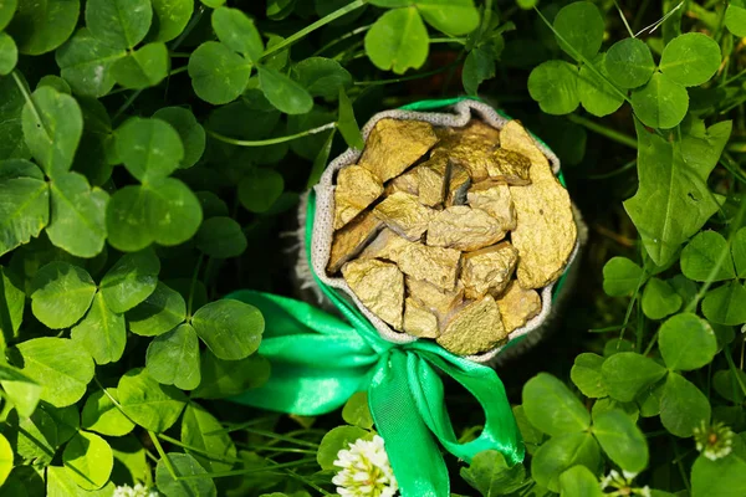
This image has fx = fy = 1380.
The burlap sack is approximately 3 inches in width.
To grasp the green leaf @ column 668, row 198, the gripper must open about 1 inch.
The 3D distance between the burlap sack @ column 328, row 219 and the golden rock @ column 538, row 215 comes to 2 inches.
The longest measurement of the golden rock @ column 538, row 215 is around 2 inches.
